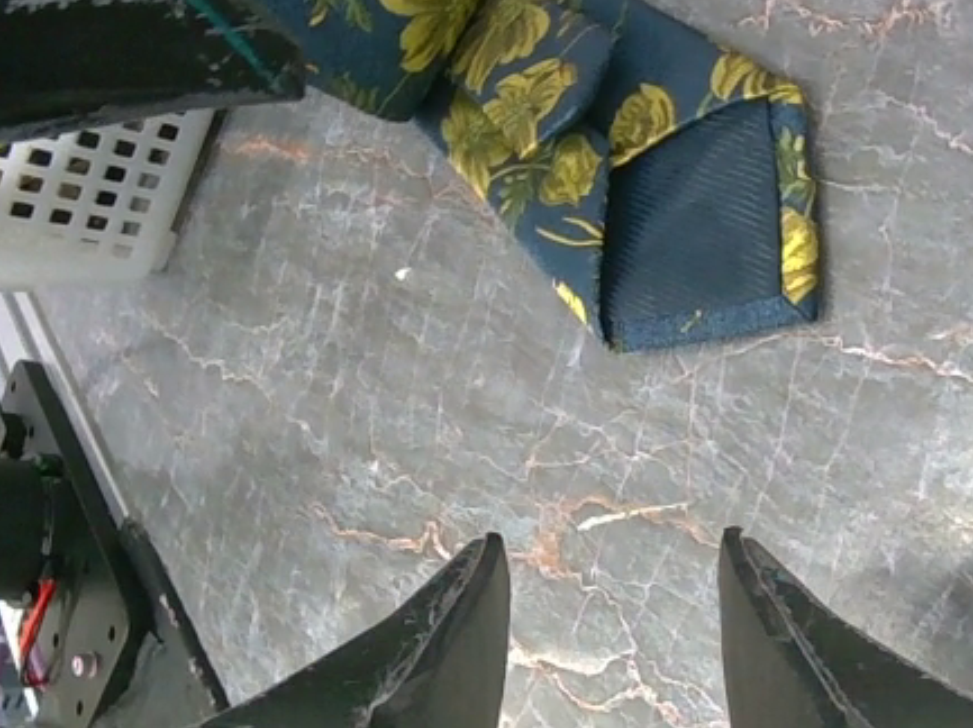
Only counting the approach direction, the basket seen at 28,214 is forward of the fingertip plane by 20.1 cm.
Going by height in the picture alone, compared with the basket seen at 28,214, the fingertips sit lower.
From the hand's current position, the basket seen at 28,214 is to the left.
